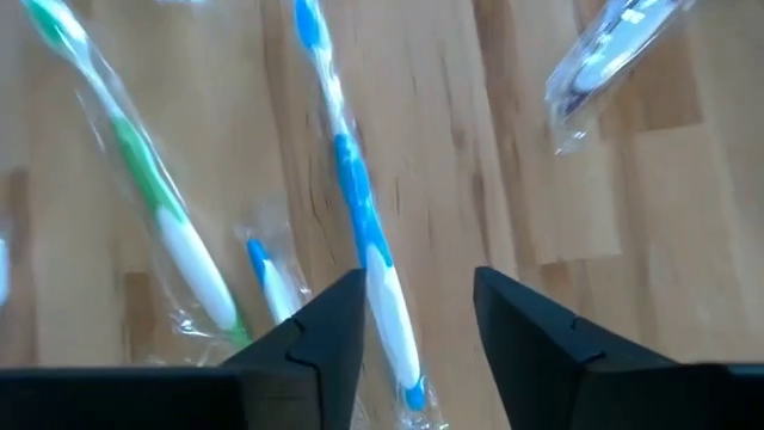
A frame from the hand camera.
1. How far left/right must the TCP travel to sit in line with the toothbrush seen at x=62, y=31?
16.3 cm to the left to line up with the toothbrush seen at x=62, y=31.
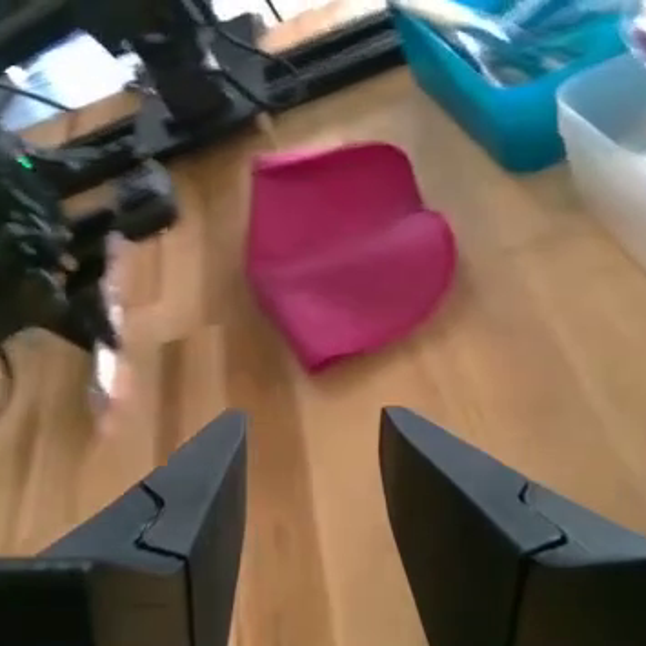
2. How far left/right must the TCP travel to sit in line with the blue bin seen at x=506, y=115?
12.5 cm to the right to line up with the blue bin seen at x=506, y=115.
